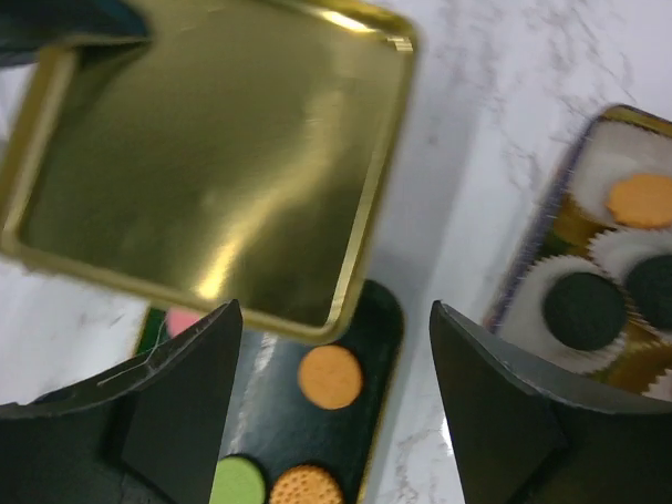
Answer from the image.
Give me the range from the camera to the surface at column 96, row 19. (Unit: mm)
=> approximately 205 mm
Is the gap between the camera and the surface at column 92, row 44 smaller than 100 mm?
=> nope
Which is further off, the surface at column 119, row 198 or the surface at column 458, row 358?
=> the surface at column 119, row 198
